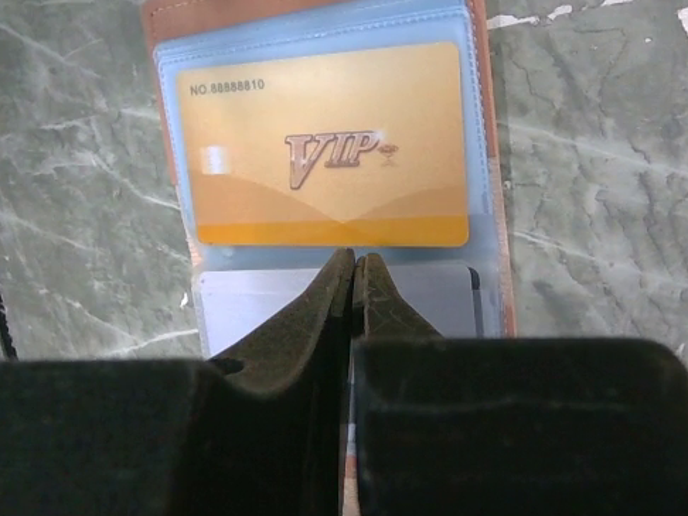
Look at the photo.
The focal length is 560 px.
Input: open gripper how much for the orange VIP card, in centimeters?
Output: A gripper closing on the orange VIP card needs an opening of about 5.3 cm.
